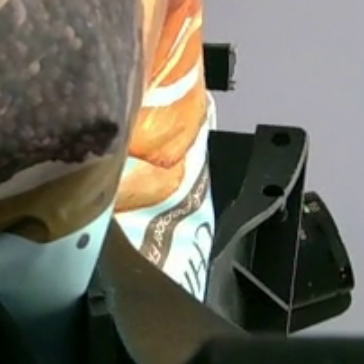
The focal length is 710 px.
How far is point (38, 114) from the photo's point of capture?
3.15 inches

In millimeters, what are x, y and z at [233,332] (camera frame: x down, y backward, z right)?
(16, -82, 5)

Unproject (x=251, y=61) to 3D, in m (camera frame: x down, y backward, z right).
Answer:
(-0.133, -0.798, 0.074)

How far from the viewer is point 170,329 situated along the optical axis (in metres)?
0.080

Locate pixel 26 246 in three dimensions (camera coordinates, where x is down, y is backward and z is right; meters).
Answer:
(0.008, -0.089, -0.020)

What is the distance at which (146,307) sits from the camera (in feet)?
0.287

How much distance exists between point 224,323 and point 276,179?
21.3 cm

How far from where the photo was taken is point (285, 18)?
791 millimetres

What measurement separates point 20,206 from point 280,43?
73.7cm

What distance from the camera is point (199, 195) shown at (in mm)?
170

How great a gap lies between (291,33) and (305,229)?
45.5cm

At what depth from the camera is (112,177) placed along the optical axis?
9.3cm

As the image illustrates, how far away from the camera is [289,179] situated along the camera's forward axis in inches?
11.56

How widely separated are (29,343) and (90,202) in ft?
0.077

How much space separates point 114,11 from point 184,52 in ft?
0.182

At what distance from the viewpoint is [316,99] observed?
31.70 inches

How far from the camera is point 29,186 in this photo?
0.275 feet
